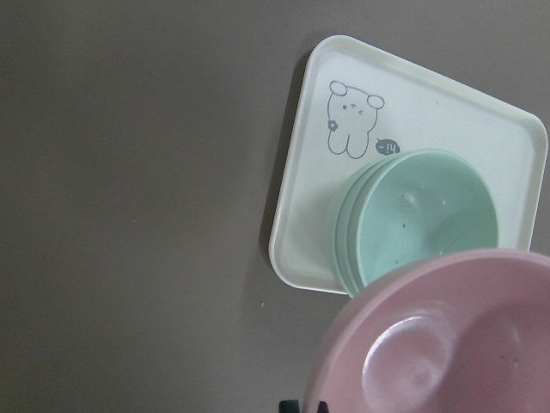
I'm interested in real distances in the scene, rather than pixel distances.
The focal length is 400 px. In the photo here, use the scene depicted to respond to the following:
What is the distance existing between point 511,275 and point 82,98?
29.1 cm

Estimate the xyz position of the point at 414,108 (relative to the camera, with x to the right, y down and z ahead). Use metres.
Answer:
(0.137, -0.098, 0.393)

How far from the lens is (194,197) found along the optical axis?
32.1 cm

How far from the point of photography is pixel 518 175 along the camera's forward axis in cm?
45.1

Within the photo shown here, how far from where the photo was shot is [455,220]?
1.127 ft

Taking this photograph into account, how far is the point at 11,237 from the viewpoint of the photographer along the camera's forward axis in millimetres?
276

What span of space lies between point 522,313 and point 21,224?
31.5 cm

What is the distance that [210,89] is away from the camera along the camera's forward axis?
0.321 meters

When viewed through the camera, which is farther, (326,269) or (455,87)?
(455,87)

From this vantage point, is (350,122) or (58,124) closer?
(58,124)

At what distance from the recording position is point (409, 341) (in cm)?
21.4

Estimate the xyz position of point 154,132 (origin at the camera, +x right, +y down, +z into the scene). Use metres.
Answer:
(-0.093, -0.059, 0.307)

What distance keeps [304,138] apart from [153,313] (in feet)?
0.630

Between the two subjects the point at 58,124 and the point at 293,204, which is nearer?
the point at 58,124

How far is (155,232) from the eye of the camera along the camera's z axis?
12.26 inches

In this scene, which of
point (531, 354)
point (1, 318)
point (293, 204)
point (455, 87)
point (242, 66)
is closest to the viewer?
point (531, 354)

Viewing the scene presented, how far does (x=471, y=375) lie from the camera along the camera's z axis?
0.216m

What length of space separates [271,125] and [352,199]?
0.101 m

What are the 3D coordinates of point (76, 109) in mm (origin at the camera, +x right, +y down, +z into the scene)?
(-143, -71, 287)

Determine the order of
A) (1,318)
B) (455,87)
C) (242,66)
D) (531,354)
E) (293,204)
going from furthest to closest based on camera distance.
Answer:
1. (455,87)
2. (293,204)
3. (242,66)
4. (1,318)
5. (531,354)

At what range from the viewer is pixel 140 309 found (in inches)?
12.23

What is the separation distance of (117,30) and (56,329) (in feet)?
0.733

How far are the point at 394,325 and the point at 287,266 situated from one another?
153 millimetres
